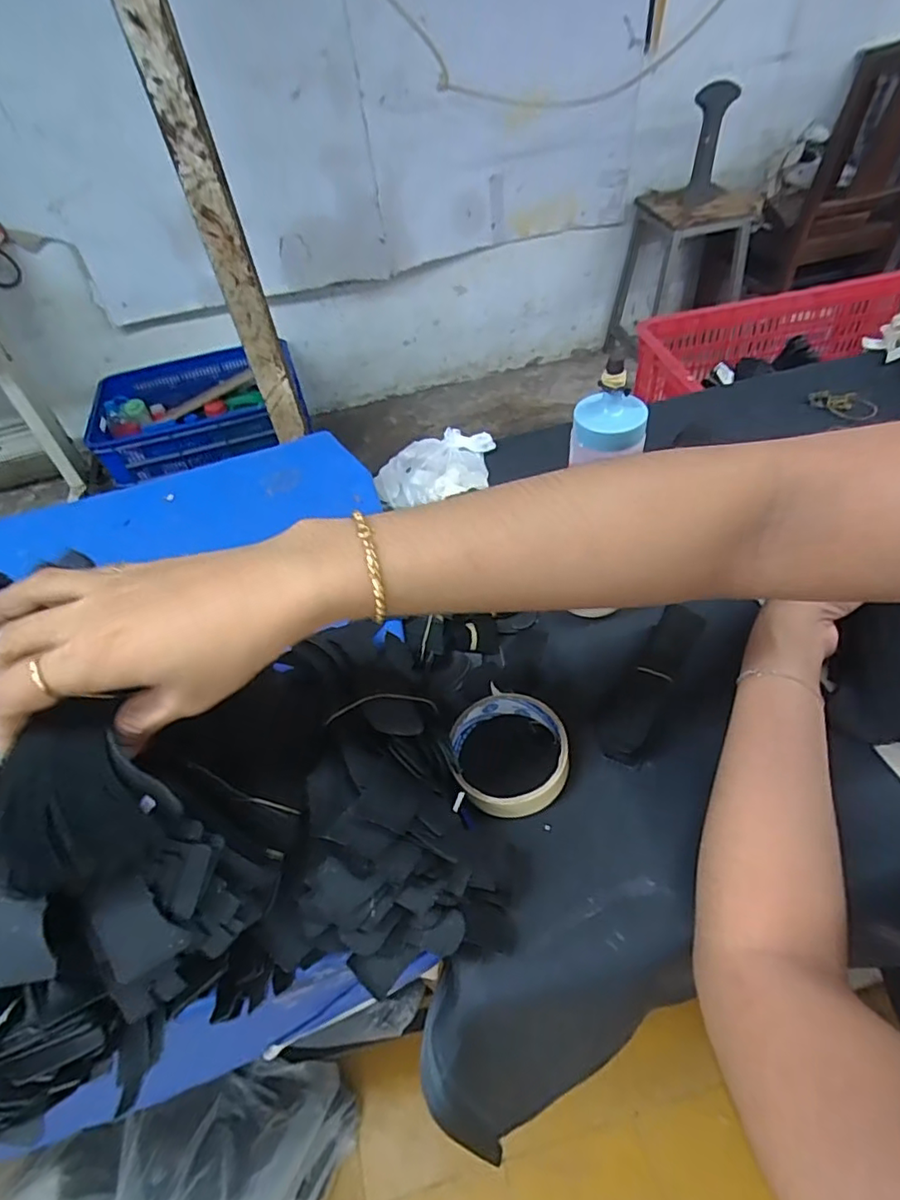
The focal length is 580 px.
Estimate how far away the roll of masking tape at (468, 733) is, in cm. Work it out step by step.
Opposite edges: (508, 692), (508, 819)
Actual size ~ 9.1 cm
Size in pixels = 819 - 692 = 127 px
Distance from the camera = focal length * actual size / size in pixels = 580 * 9.1 / 127 = 41.6 cm
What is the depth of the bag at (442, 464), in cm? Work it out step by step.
Opposite edges: (374, 479), (495, 447)
Actual size ~ 13.4 cm
Size in pixels = sqrt((495 - 374)**2 + (479 - 447)**2) = 125 px
Distance from the camera = focal length * actual size / size in pixels = 580 * 13.4 / 125 = 62.2 cm
